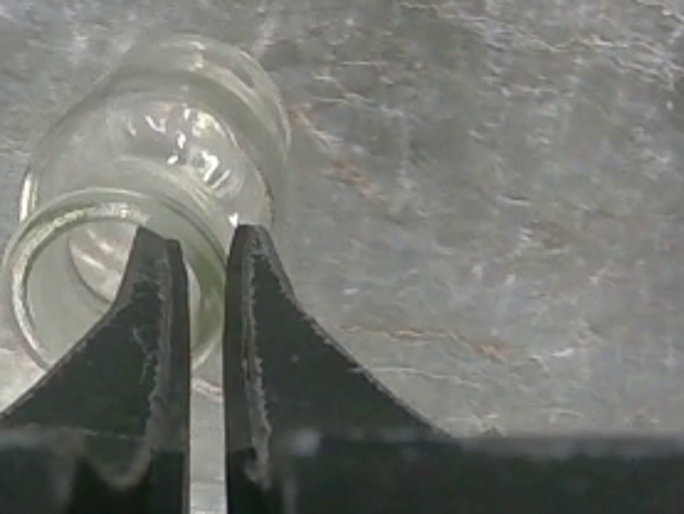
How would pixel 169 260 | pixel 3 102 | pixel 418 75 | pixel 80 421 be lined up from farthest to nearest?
1. pixel 418 75
2. pixel 3 102
3. pixel 169 260
4. pixel 80 421

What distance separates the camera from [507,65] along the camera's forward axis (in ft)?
1.006

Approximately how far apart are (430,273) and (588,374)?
0.231ft

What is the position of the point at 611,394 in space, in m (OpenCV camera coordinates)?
(0.090, 0.045, 0.349)

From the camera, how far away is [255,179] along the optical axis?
160 millimetres

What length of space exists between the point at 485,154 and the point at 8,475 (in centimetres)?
28.5

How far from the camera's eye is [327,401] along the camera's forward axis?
3.61 inches

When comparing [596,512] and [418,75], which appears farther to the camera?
[418,75]

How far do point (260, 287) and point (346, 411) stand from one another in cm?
3.9

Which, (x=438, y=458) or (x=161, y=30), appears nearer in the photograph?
(x=438, y=458)

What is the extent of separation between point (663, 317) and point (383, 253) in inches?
4.17

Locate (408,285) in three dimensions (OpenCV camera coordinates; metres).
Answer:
(0.020, 0.008, 0.314)

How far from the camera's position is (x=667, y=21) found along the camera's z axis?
32.1 centimetres

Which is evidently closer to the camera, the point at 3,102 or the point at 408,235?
the point at 3,102

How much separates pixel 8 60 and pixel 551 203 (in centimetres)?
17.7

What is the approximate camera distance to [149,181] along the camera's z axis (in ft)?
0.483

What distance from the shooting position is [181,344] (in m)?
0.108

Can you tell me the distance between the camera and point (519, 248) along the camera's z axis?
32.4 centimetres

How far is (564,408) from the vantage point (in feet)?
1.129

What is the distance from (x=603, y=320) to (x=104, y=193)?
23.5cm

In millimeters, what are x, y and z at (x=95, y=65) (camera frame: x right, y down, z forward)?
(-70, -54, 265)

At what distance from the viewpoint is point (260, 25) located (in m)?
0.278

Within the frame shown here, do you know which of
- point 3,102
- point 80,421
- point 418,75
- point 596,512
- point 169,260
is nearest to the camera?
point 596,512
